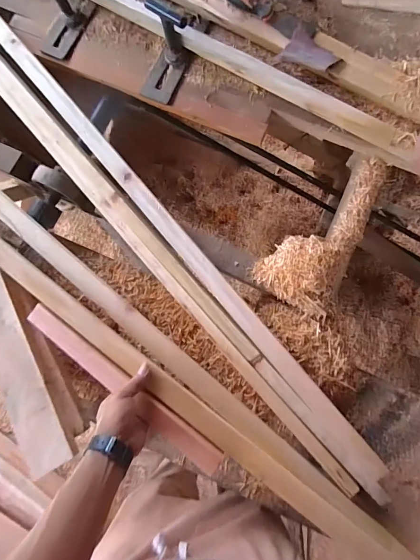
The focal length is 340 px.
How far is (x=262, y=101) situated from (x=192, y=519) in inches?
29.89

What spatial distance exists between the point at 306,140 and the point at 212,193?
484 mm

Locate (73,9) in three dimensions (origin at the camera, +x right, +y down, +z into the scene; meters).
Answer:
(-0.291, -0.581, 0.690)

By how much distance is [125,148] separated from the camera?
1424 millimetres

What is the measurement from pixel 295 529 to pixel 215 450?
2.098 ft

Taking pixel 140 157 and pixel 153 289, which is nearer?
pixel 153 289

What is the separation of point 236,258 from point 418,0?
654mm

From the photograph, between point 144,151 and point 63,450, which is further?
point 144,151

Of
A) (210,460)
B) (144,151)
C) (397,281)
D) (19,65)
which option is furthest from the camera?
(144,151)

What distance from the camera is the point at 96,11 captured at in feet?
2.293

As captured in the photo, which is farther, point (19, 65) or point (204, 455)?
point (19, 65)

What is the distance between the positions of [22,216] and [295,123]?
0.550 m

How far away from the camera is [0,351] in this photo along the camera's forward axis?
64.2 centimetres

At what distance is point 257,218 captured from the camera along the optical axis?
1.320m

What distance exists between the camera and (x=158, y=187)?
4.763ft

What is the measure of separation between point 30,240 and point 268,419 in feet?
1.836

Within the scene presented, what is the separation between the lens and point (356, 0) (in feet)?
2.022

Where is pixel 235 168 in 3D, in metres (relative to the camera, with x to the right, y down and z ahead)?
(0.116, -0.485, 1.411)

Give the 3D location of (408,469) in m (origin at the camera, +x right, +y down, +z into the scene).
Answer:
(0.375, 0.348, 0.653)

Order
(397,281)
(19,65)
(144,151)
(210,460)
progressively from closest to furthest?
(210,460) → (19,65) → (397,281) → (144,151)

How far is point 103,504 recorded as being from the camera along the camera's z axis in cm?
48.8

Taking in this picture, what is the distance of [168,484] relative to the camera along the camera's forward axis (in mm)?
835

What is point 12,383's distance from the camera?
638 millimetres
